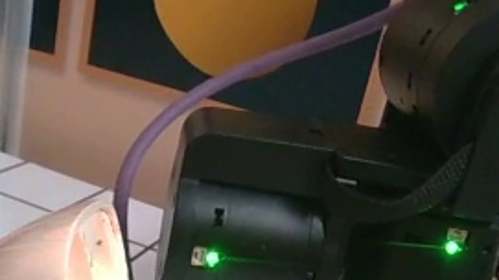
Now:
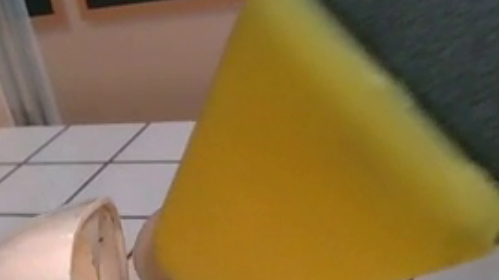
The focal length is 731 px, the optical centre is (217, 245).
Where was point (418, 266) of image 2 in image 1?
moved
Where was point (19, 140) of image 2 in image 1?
out of view
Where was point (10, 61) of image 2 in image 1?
out of view
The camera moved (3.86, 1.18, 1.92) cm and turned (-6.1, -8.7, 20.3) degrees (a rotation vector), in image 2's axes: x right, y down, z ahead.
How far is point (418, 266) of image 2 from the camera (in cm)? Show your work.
Same point in image 1: it moved, so can't triangulate
Depth by eye ≈ 7.2 cm
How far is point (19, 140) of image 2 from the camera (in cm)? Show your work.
Same point in image 1: out of view, so can't triangulate
Depth by eye ≈ 78.4 cm
